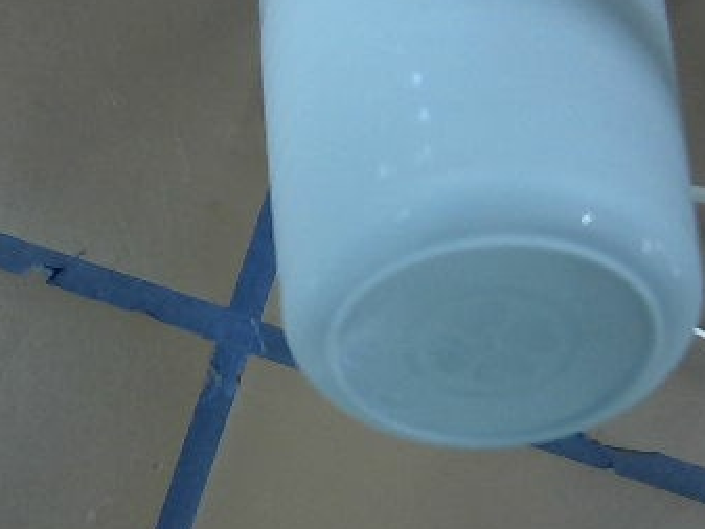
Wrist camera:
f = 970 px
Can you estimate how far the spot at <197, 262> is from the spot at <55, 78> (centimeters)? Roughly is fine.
about 7 cm
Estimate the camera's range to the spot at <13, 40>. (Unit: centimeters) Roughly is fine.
about 27 cm
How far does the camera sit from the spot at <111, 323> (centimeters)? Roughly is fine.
about 28 cm
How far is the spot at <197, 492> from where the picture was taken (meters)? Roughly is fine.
about 0.29 m
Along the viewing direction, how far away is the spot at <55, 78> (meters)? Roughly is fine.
about 0.28 m
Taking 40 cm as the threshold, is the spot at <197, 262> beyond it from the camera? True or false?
false
